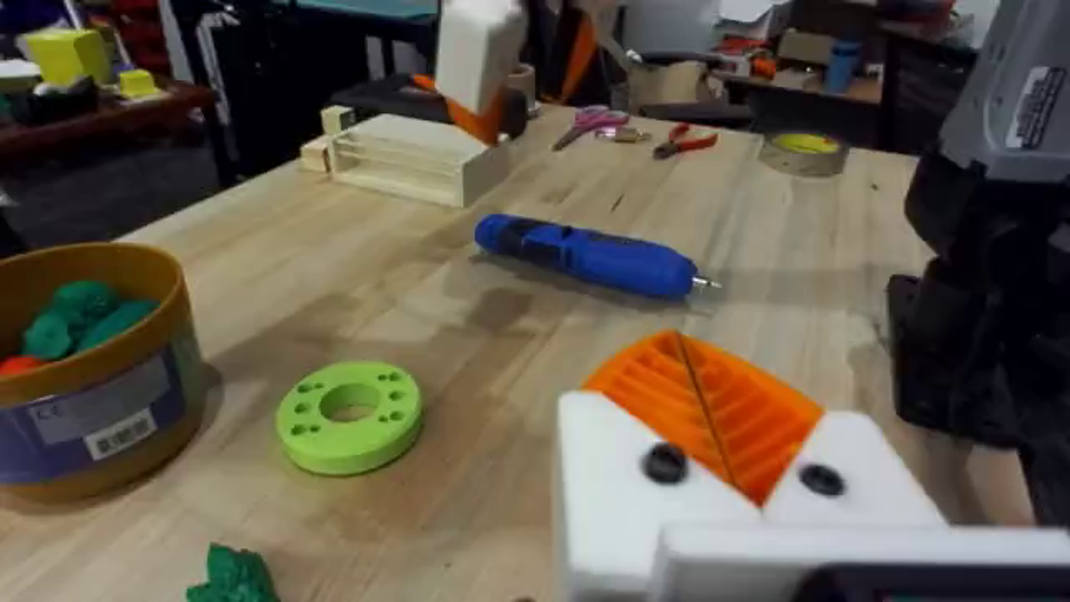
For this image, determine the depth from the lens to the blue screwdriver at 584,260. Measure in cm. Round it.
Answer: approx. 52 centimetres
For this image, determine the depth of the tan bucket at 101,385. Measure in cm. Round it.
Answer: approx. 31 centimetres
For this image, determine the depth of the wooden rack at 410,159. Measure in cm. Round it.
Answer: approx. 70 centimetres
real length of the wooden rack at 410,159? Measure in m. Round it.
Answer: approx. 0.22 metres
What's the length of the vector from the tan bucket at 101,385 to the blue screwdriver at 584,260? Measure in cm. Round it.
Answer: approx. 35 centimetres
